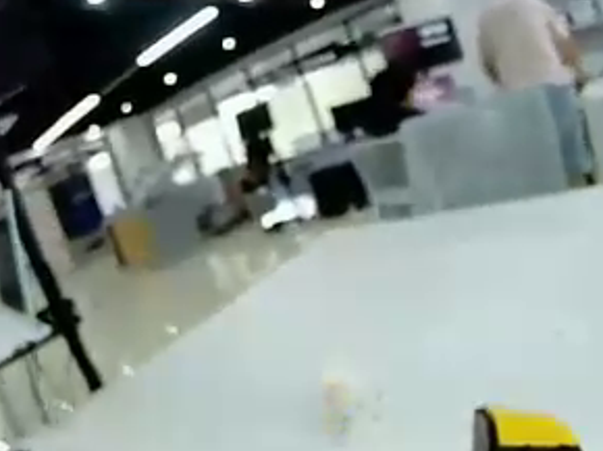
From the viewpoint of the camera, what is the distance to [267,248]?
15.826 ft

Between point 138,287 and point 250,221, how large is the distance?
6.030ft

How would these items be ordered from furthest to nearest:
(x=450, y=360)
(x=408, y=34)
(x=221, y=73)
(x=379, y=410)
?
(x=221, y=73) > (x=408, y=34) > (x=450, y=360) > (x=379, y=410)

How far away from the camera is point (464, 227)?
3.195ft

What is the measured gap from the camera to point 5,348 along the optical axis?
60.2cm

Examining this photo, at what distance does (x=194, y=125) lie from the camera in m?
5.646

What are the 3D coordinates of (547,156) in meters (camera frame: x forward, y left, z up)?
(0.971, -0.623, 0.162)

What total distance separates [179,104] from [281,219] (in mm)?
2034

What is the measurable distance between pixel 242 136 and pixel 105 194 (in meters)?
1.939

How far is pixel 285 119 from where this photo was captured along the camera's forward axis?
19.208 feet

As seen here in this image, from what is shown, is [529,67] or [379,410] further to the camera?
[529,67]

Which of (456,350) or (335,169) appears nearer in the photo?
(456,350)

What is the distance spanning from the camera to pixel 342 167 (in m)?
4.704

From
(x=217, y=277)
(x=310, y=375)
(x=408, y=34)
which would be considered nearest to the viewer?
(x=310, y=375)

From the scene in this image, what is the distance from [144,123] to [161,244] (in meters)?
1.633

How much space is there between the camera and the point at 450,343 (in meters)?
0.558

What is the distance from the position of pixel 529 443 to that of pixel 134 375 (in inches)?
31.07

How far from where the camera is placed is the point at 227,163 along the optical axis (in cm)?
567.8

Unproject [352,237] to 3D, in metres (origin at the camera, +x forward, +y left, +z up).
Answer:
(1.206, -0.140, -0.034)

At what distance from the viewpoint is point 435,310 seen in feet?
2.167

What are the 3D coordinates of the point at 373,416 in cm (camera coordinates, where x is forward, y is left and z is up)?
(42.5, -8.1, -19.5)

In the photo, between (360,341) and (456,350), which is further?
(360,341)

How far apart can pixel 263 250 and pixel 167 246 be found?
1368 millimetres
